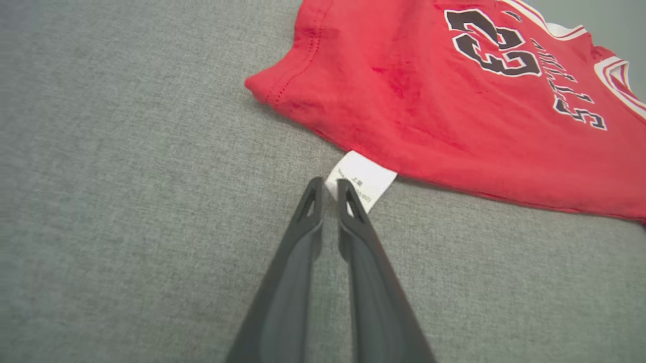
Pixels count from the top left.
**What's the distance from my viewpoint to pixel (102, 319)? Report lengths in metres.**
Roughly 0.081 metres

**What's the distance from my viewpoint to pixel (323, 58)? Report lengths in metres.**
Roughly 0.143 metres

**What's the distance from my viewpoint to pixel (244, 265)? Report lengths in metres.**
Roughly 0.096 metres

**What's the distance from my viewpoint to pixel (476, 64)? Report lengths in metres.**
Roughly 0.188 metres

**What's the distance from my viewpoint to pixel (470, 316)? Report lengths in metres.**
Roughly 0.107 metres

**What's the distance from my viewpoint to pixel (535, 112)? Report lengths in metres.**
Roughly 0.177 metres

